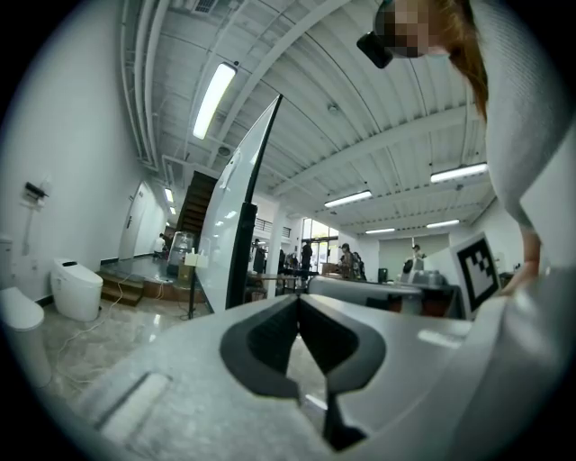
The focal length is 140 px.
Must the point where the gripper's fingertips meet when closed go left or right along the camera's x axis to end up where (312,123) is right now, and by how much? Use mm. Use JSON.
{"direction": "right", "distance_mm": 263}

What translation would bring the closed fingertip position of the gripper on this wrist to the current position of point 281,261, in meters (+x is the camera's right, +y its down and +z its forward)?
(-0.312, 0.828, 3.462)

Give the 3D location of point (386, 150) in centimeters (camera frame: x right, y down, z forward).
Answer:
(145.8, -121.3, 169.4)

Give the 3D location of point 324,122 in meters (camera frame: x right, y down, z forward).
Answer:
(0.421, -1.406, 1.512)

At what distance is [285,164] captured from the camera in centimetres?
245.5

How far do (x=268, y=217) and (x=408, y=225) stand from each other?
495.7cm

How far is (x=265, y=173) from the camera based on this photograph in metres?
2.801

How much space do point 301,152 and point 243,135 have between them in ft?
3.251

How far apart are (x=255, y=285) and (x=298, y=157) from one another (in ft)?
9.628

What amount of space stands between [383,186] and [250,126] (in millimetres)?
2863

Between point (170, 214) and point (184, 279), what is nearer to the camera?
point (184, 279)

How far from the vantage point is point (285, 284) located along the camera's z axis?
11.314ft

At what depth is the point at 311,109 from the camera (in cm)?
134.6

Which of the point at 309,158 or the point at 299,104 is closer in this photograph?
the point at 299,104

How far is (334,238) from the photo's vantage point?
4297 millimetres

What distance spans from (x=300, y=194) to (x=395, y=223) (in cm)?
353.0

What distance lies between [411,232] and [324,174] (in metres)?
4.309

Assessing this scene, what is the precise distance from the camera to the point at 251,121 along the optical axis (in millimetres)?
1564

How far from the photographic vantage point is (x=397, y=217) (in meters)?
3.990

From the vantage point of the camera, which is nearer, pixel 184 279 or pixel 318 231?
pixel 184 279

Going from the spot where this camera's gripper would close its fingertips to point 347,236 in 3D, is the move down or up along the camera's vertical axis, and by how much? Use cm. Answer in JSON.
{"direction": "down", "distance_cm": 21.6}

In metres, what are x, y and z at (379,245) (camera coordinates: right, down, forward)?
(3.491, 0.671, 4.923)

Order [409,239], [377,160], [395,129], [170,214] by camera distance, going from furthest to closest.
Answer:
[409,239] > [170,214] > [377,160] > [395,129]

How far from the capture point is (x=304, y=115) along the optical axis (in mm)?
1446

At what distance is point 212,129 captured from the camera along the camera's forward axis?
64.84 inches

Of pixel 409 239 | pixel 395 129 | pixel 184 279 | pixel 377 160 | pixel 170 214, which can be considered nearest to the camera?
pixel 395 129

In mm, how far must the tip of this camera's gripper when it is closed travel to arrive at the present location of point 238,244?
212
